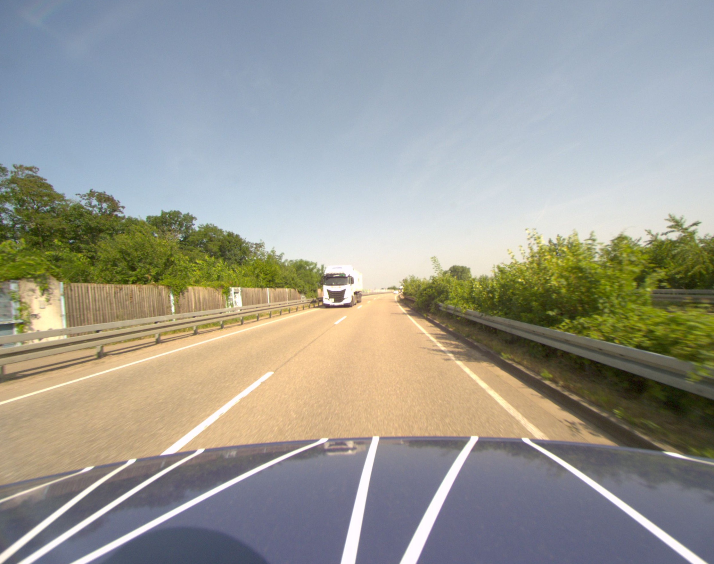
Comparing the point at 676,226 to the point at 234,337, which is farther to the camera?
the point at 676,226

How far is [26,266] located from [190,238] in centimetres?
4813

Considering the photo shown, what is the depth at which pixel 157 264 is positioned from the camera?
1495cm

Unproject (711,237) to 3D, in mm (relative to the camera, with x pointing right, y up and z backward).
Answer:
(20354, 2521, -15420)

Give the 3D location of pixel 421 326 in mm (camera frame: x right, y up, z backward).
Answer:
(2876, -1967, -12580)

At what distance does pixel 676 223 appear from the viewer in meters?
15.2

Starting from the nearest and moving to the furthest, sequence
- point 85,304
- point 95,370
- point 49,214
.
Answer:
point 95,370 < point 85,304 < point 49,214

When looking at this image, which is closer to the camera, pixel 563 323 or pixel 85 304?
pixel 563 323

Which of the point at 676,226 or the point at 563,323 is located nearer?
the point at 563,323

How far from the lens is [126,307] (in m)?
12.0

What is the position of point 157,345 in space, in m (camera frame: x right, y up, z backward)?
(-6.48, -2.11, -9.95)

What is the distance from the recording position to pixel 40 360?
6.35m

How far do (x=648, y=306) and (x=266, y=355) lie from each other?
25.6ft

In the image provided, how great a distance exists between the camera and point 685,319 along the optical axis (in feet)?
9.04

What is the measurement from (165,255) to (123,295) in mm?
3610

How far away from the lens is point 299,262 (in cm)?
3960

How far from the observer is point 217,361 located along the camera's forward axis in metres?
7.53

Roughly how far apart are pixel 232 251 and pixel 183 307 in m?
49.0

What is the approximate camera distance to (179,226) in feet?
180

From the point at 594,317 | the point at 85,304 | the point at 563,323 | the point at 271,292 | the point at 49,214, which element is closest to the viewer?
the point at 594,317

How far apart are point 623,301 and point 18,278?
14.0 metres

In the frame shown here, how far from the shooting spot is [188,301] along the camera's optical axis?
51.8 ft

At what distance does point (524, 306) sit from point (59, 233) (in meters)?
46.6
